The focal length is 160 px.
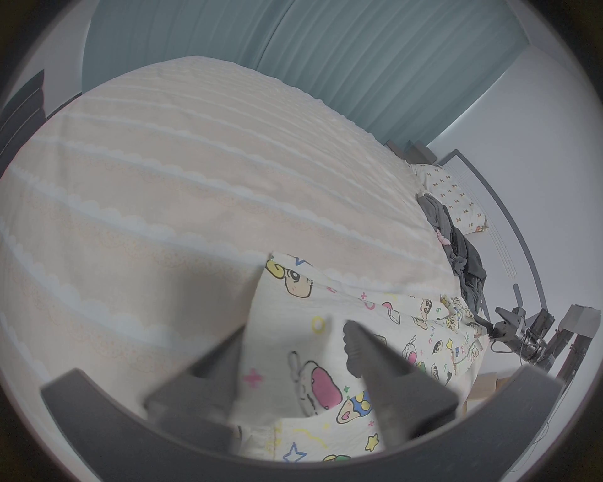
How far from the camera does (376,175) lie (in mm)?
453

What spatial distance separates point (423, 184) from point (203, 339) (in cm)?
139.8

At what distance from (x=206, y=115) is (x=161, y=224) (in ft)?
0.783

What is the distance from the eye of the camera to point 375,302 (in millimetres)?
183

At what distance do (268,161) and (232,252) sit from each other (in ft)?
0.525

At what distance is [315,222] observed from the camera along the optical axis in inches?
8.25

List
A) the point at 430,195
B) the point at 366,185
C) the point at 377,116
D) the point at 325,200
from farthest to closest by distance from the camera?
the point at 377,116
the point at 430,195
the point at 366,185
the point at 325,200

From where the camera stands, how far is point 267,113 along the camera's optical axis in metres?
0.329

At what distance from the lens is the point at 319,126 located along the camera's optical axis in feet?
1.489

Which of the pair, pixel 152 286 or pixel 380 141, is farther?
pixel 380 141

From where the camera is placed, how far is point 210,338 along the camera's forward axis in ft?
0.312

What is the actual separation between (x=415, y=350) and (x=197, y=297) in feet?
0.788

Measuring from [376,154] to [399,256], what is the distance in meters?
0.575

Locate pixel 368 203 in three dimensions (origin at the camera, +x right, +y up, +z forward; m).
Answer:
(0.144, 0.079, 0.323)

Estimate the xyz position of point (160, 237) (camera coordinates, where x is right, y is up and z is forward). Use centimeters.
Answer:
(-11.6, 0.3, 11.0)

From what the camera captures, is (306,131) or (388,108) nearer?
(306,131)

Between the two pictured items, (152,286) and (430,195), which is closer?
(152,286)

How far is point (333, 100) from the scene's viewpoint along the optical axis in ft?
3.219

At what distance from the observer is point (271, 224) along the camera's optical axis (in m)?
0.173

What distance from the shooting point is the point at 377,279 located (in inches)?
8.55

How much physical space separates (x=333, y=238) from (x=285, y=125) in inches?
11.95

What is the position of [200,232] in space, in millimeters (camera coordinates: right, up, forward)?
(-89, 7, 131)

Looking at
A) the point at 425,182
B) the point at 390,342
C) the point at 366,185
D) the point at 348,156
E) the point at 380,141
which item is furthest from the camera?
the point at 380,141
